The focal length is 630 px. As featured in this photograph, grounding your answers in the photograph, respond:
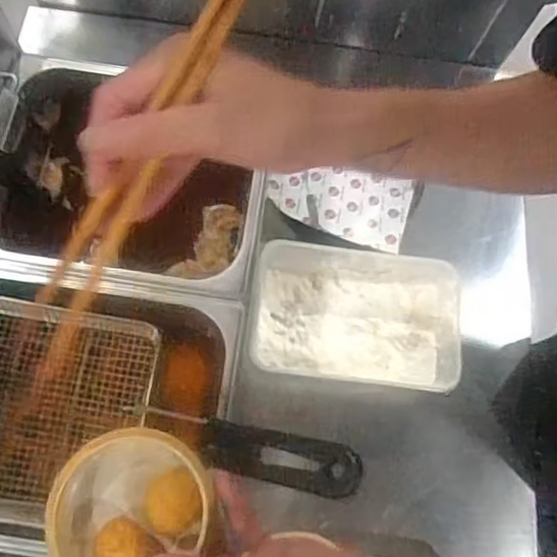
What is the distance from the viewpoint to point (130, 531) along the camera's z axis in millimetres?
426

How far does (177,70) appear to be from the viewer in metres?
0.313

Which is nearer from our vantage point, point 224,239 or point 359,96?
point 359,96

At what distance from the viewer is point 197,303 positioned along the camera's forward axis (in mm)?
678

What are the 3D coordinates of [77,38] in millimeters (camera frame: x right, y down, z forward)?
(-307, -369, 917)

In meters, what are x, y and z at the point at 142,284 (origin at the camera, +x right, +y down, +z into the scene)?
(-0.147, 0.003, 0.678)

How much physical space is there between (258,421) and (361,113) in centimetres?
52.4

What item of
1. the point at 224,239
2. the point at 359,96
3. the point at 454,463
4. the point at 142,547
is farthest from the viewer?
the point at 454,463

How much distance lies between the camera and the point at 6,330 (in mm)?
640

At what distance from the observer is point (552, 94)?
394 millimetres

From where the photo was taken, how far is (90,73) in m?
0.730

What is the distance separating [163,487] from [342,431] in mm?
413

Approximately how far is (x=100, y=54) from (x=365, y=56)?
0.408m

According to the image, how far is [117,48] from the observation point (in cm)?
91.4

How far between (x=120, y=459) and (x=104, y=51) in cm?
67.5

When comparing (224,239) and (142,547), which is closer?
(142,547)

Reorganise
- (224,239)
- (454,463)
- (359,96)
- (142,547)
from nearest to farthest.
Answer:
(359,96), (142,547), (224,239), (454,463)

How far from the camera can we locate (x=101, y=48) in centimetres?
91.7

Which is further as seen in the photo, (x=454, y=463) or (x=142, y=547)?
(x=454, y=463)

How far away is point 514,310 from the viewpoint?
1.357 meters

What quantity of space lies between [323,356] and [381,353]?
0.250ft

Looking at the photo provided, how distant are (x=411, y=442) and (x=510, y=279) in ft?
2.108

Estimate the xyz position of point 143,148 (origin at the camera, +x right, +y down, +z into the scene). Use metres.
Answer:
(-0.069, -0.067, 0.314)
